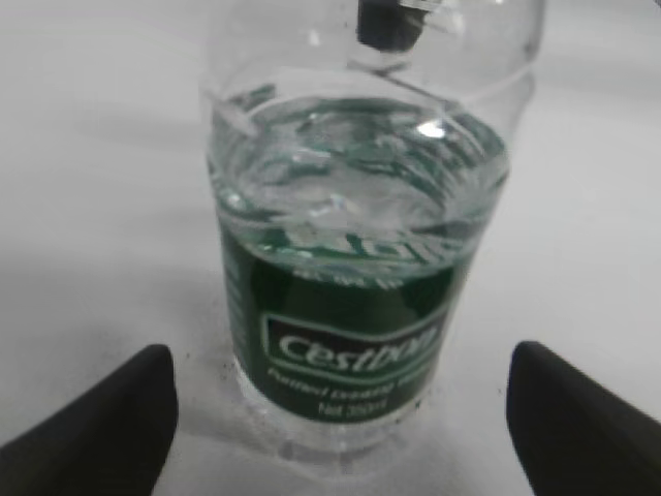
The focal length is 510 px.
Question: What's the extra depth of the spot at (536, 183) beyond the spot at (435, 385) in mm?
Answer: 87

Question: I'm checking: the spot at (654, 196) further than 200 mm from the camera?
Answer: yes

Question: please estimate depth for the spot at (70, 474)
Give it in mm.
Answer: 76

